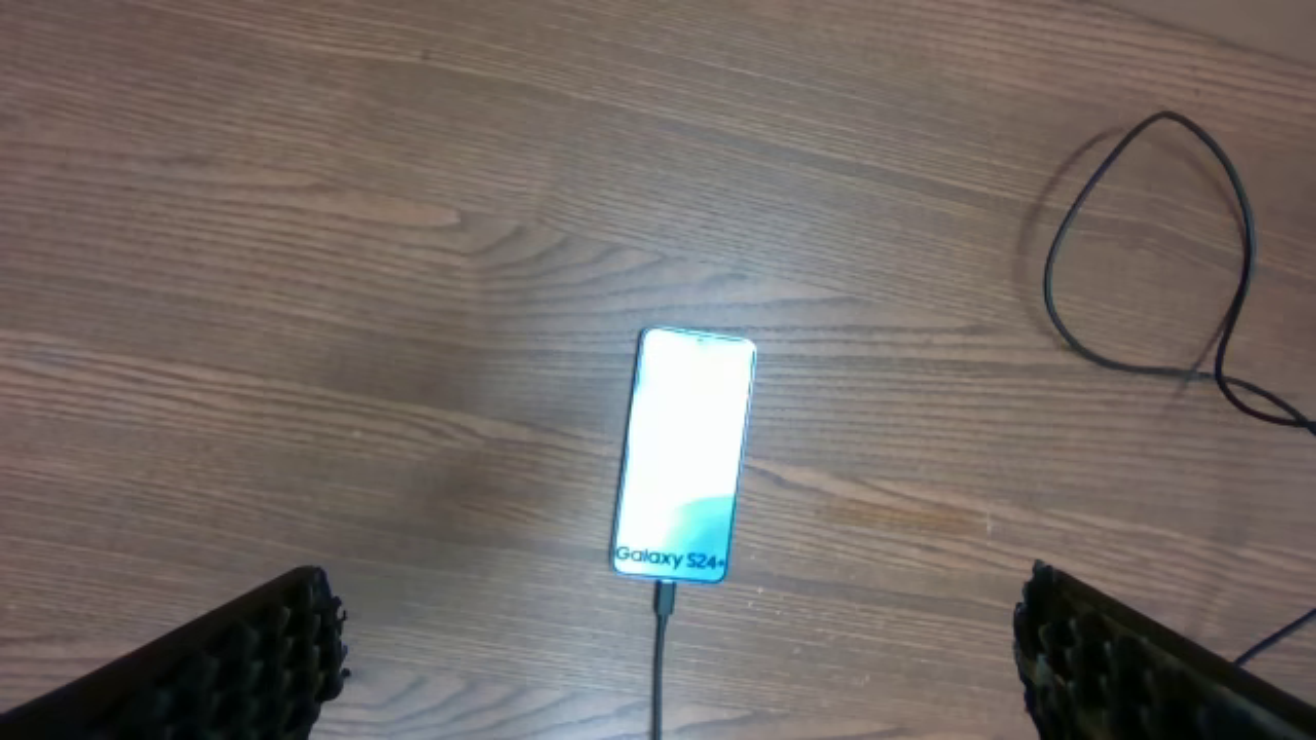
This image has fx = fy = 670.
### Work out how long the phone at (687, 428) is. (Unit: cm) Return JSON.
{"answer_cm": 15.6}

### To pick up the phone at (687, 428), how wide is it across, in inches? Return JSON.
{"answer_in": 2.9}

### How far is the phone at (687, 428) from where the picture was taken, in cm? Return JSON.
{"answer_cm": 42.6}

